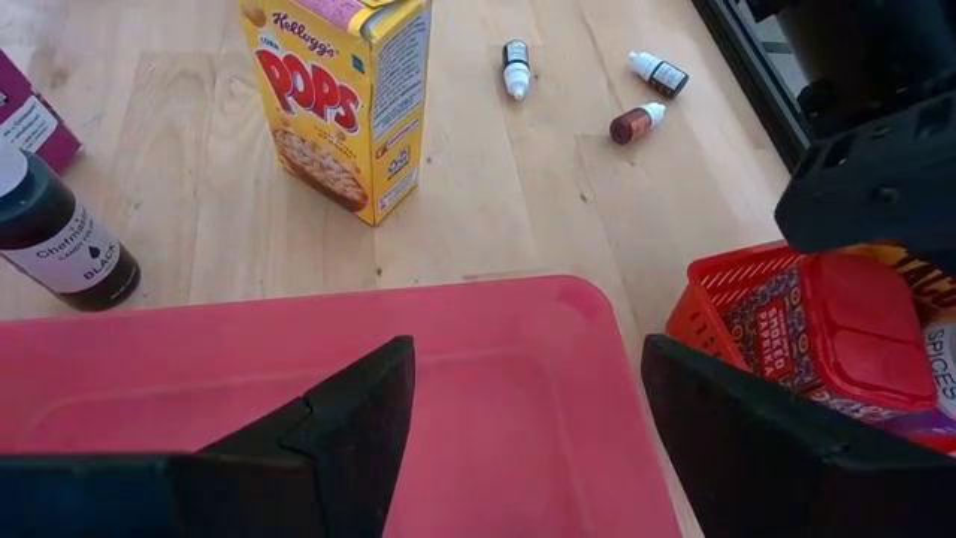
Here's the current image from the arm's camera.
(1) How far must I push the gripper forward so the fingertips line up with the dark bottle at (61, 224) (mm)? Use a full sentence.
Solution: Ignoring sideways offset, the dark bottle at (61, 224) is ahead of the fingertips along the gripper's pointing direction by 85 mm.
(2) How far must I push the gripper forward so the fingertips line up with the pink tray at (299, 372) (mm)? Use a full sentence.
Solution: Ignoring sideways offset, the pink tray at (299, 372) is ahead of the fingertips along the gripper's pointing direction by 103 mm.
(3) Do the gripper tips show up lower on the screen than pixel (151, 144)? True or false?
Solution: True.
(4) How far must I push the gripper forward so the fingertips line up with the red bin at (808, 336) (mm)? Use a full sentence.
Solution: Ignoring sideways offset, the red bin at (808, 336) is ahead of the fingertips along the gripper's pointing direction by 78 mm.
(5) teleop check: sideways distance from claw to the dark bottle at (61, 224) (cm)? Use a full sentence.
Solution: Measured sideways from the fingers, the position of the dark bottle at (61, 224) is 17.4 cm to the left.
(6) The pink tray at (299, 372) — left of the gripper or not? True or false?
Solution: True.
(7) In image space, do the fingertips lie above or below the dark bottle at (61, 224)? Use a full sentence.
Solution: In the frame, the fingertips are below the dark bottle at (61, 224).
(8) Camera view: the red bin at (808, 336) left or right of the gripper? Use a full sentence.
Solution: The side of the gripper that the red bin at (808, 336) is on is the right.
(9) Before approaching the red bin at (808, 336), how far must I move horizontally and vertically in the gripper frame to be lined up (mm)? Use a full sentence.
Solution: The in-plane displacement from the gripper axis to the red bin at (808, 336) amounts to 123 mm to the right and 38 mm down.
